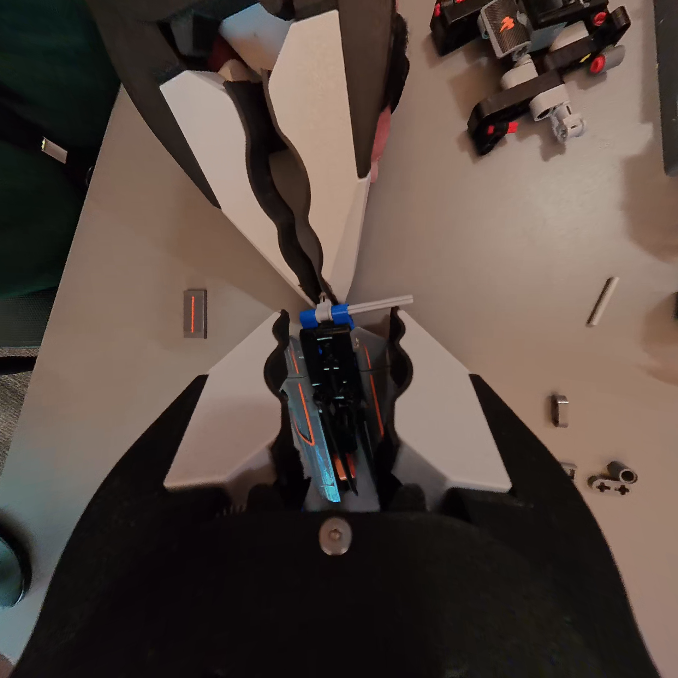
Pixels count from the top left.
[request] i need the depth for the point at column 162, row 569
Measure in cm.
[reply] 4.5cm
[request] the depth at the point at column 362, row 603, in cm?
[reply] 4.2cm
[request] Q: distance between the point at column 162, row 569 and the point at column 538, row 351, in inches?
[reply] 6.5in
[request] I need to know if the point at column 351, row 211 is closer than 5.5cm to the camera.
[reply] no
